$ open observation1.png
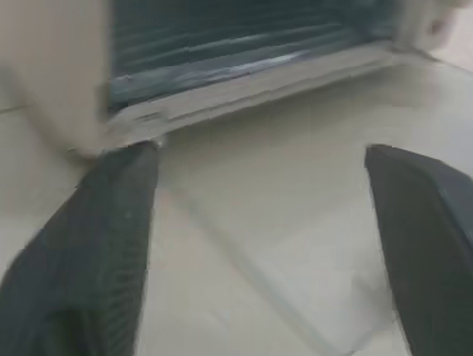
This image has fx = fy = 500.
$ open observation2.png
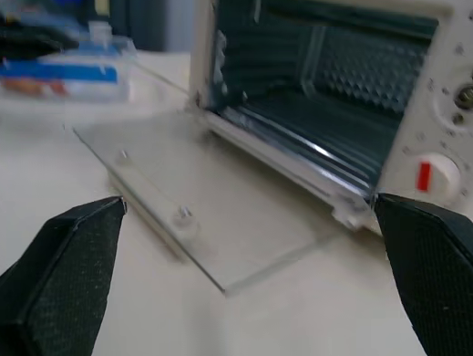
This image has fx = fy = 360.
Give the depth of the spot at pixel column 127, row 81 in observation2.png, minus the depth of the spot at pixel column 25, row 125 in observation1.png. 269mm
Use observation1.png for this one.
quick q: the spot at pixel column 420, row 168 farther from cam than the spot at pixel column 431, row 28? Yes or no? no
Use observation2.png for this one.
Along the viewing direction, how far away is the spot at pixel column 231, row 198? ~329mm
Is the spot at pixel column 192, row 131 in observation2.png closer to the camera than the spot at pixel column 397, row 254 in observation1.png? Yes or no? no
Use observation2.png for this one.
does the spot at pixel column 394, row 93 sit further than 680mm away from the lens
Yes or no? no
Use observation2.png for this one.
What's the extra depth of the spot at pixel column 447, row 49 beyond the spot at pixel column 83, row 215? ~147mm
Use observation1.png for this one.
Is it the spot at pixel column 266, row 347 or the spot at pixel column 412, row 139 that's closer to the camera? the spot at pixel column 266, row 347
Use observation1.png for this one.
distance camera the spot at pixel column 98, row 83 ~218mm
